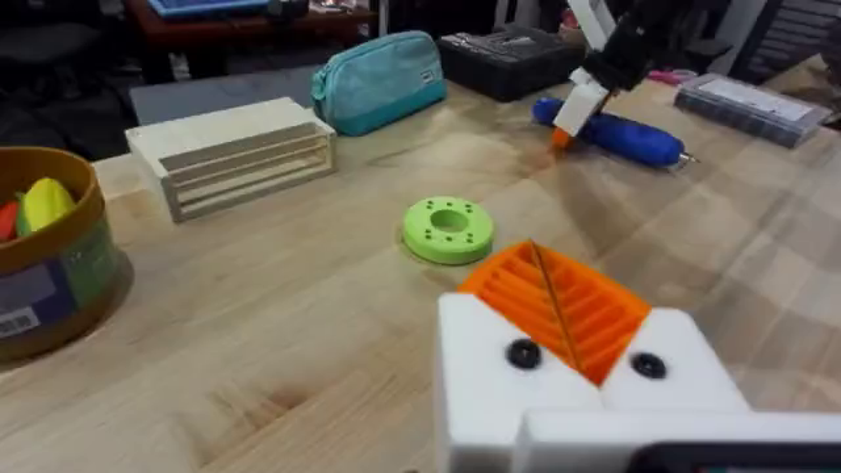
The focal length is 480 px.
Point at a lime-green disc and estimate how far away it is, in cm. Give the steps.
Position in the image: (448, 225)
Opposite edges: (402, 230), (492, 230)
Size in the image = 492 - 402 = 90 px
True size ≈ 8.5 cm
Depth = focal length · true size / size in the image = 480 · 8.5 / 90 = 45.3 cm
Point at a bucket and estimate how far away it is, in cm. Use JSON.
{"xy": [59, 263], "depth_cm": 30.3}
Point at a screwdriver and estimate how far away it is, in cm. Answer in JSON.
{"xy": [637, 142], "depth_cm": 60.6}
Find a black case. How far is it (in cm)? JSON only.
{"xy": [515, 61], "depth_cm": 73.5}
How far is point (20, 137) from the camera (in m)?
2.246
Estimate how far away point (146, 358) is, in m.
0.336
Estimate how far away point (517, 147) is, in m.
0.639
